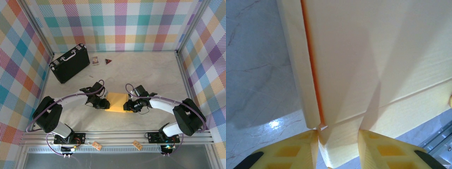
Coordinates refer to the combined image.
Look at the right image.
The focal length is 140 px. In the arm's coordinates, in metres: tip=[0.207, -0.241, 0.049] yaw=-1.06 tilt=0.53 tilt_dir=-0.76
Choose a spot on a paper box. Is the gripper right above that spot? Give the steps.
Paper box: at (367, 52)
Going straight down, the gripper lands at: (338, 137)
Gap right in the picture ≈ 0.013 m
Gap up in the picture ≈ 0.054 m
Picture right, in the arm's axes = (cos(yaw), sin(yaw)) = (cos(-1.06), sin(-1.06)) = (0.489, -0.872)
Picture up, in the arm's axes = (-sin(yaw), cos(yaw)) = (0.872, 0.489)
Move = gap right * picture right + gap up * picture up = 0.013 * (0.489, -0.872) + 0.054 * (0.872, 0.489) = (0.053, 0.015) m
Target = tip + move = (0.207, -0.241) + (0.053, 0.015) = (0.260, -0.226) m
Distance to move = sqrt(0.053^2 + 0.015^2) = 0.055 m
Lined up (within 0.02 m)? 0.055 >= 0.02, so no
